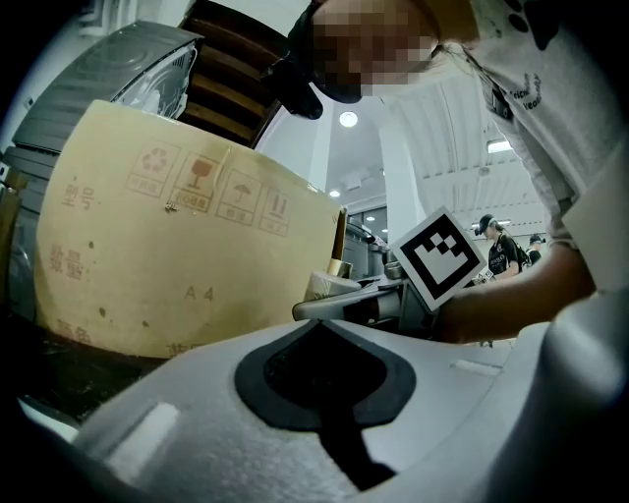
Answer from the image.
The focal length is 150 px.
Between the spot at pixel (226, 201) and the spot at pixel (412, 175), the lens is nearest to the spot at pixel (226, 201).
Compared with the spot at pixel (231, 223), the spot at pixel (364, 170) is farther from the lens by 488.4 cm.
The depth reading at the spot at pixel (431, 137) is 138.5 cm.
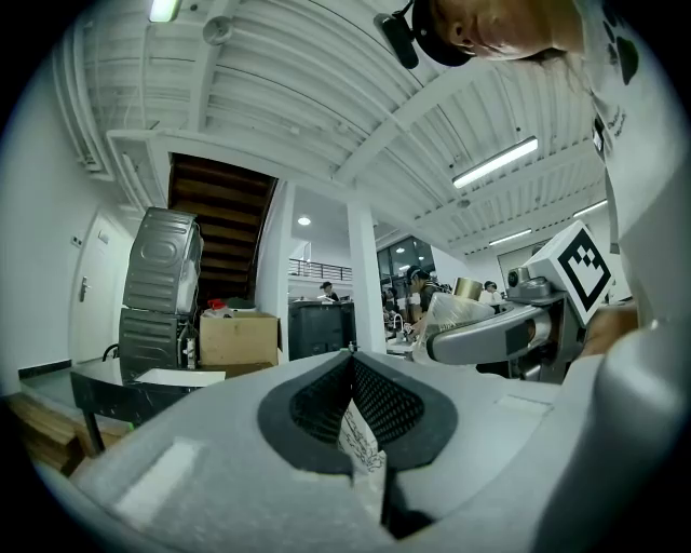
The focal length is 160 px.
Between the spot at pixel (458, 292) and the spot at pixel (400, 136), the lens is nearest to the spot at pixel (458, 292).
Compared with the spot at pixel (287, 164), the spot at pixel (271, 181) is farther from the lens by 27.8 cm.
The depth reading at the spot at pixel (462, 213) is 265.5 cm.
